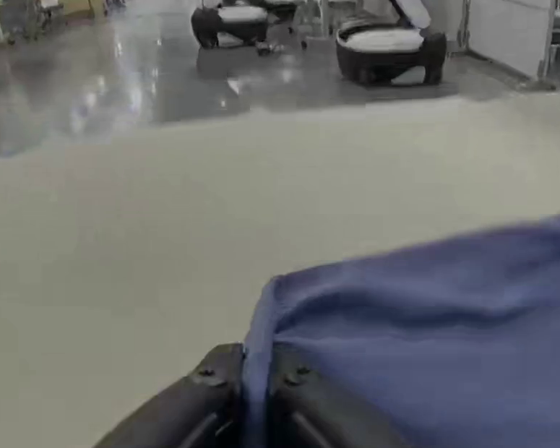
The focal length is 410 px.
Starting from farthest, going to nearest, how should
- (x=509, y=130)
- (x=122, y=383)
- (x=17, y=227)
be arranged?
(x=509, y=130) > (x=17, y=227) > (x=122, y=383)

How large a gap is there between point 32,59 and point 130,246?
4.708m

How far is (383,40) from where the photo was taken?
2284mm

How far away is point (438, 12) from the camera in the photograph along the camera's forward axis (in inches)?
129.27

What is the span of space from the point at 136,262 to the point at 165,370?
0.631 feet

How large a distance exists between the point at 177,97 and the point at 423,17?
1.693 meters

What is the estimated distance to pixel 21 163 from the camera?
2.667ft

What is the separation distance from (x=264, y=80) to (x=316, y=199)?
2228mm

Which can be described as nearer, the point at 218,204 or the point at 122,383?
the point at 122,383

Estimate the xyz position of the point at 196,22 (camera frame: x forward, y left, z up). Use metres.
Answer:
(3.286, 0.729, 1.785)

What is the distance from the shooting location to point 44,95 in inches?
111.21

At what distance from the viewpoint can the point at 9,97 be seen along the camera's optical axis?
9.428 ft

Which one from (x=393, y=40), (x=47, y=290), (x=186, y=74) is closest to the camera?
(x=47, y=290)

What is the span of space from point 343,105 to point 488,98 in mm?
1256

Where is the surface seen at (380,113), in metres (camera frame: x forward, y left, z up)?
(0.978, -0.253, 0.271)

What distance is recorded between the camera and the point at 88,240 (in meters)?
0.594

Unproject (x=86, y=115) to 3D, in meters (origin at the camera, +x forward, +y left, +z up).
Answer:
(2.374, 1.245, 0.679)

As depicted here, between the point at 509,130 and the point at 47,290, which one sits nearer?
the point at 47,290

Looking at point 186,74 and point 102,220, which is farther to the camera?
point 186,74

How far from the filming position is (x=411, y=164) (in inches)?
29.75

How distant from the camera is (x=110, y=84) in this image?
2873 millimetres

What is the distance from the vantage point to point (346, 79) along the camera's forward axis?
2.624m

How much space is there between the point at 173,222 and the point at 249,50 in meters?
3.211
